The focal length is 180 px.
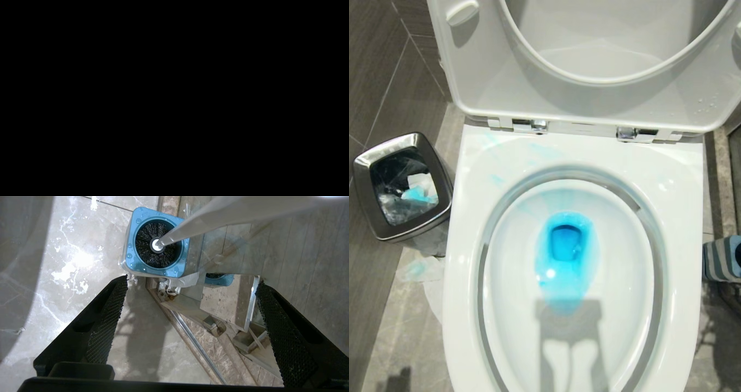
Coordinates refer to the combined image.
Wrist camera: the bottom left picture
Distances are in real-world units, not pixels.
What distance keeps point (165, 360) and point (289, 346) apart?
0.462 m

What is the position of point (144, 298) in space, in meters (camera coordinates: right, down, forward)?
(-0.081, 0.013, 0.462)

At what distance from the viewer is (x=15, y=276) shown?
353mm

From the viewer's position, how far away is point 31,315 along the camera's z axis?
0.373m

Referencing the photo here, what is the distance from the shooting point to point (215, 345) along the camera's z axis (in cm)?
51.4

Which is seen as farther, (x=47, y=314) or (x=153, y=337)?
(x=153, y=337)

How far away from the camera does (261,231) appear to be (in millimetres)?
532

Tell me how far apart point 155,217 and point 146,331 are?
0.304 m

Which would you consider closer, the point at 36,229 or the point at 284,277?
the point at 36,229

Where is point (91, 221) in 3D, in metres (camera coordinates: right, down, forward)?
(-0.189, -0.165, 0.391)

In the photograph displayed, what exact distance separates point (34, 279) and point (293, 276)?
0.751 meters

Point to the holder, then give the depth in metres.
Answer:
(137,265), 0.275 metres

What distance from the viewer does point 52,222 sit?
0.365 m

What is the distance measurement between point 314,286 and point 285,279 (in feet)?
0.537

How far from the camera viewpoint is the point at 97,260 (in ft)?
1.334

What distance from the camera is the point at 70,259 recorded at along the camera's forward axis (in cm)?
38.5

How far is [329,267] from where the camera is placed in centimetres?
67.1

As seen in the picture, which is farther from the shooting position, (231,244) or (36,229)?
(231,244)
